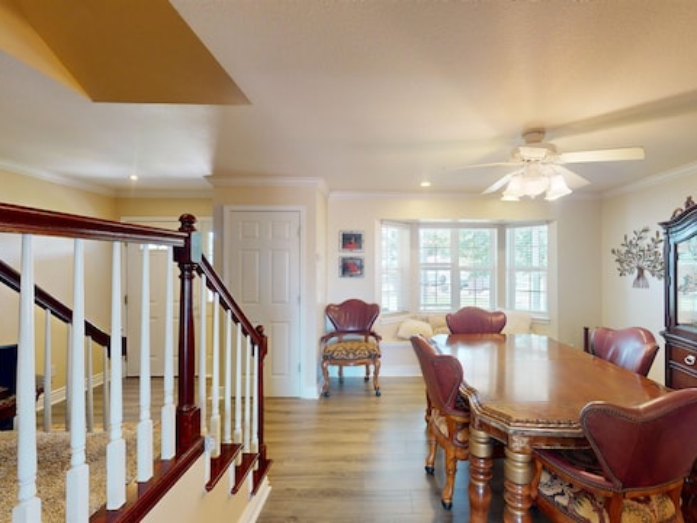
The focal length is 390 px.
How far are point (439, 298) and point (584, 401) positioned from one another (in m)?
3.36

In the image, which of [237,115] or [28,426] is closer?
[28,426]

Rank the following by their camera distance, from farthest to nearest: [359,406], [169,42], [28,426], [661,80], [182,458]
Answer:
1. [359,406]
2. [169,42]
3. [661,80]
4. [182,458]
5. [28,426]

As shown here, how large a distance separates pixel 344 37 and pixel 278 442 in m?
2.66

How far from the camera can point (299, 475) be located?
8.03 ft

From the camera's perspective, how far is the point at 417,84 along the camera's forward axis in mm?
1739

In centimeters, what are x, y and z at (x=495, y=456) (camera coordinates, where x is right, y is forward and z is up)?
(68, 173, -89)

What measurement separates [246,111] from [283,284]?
6.76 ft

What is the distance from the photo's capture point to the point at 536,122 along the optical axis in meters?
2.09

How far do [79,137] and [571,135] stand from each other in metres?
3.21

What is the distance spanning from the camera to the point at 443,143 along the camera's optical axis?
8.35ft

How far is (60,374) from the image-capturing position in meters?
3.97

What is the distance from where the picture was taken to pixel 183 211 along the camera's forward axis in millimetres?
4725

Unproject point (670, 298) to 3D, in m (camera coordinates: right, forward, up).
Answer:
(2.54, 2.84, -0.29)

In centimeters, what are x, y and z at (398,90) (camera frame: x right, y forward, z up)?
(24, 181, 79)

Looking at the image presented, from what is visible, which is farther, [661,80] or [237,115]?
[237,115]

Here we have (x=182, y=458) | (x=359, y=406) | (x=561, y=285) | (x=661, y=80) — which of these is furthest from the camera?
(x=561, y=285)

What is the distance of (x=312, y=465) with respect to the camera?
101 inches

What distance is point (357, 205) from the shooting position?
4.50 m

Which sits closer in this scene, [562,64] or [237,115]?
[562,64]

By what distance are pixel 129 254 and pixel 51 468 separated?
12.5ft

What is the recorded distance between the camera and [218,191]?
399cm

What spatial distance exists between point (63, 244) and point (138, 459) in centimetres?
362
